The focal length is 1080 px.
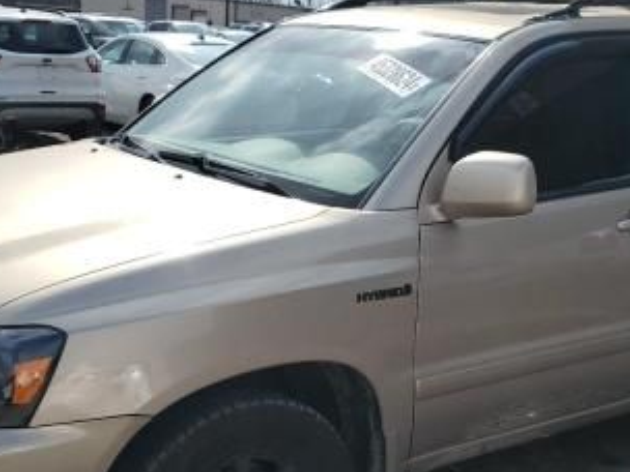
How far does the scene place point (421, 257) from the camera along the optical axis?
10.2ft

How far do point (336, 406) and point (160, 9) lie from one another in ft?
204

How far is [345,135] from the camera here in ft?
11.1

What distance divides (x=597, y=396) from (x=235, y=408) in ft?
5.22

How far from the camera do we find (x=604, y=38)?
3.74 metres

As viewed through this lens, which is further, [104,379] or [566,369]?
[566,369]

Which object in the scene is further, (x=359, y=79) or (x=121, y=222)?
(x=359, y=79)

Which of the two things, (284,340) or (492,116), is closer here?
(284,340)

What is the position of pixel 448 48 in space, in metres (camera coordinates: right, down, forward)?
(0.43, -0.60, 3.53)

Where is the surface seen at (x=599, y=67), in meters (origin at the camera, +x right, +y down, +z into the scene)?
(0.98, -0.58, 3.72)

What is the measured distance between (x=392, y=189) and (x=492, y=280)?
44 cm

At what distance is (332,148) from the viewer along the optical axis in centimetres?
337

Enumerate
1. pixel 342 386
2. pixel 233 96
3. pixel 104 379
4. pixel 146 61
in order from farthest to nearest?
pixel 146 61 > pixel 233 96 > pixel 342 386 > pixel 104 379

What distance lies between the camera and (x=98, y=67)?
13331mm

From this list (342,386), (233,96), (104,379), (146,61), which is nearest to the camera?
(104,379)

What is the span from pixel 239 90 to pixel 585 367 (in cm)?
158

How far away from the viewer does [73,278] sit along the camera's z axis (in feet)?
8.59

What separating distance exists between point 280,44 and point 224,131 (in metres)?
0.59

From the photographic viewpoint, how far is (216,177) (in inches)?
132

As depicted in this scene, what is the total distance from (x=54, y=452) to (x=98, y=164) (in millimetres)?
1371

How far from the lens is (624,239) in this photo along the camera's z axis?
3631 millimetres

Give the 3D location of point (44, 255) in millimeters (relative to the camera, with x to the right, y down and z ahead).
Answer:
(-682, 52, 2751)

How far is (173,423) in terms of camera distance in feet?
8.91
